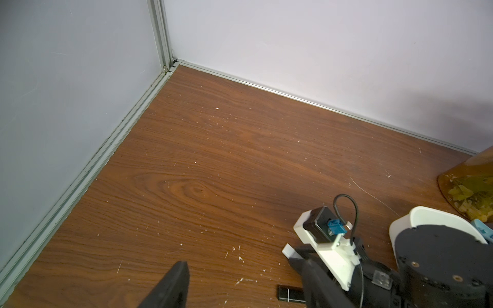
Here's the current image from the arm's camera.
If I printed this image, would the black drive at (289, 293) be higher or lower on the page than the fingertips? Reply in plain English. In the image, the black drive at (289, 293) appears lower than the fingertips.
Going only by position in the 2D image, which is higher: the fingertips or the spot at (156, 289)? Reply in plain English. The fingertips are higher in the 2D image.
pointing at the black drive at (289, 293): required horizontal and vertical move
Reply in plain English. Adjust 2.7 inches to the right and 8.4 inches down.
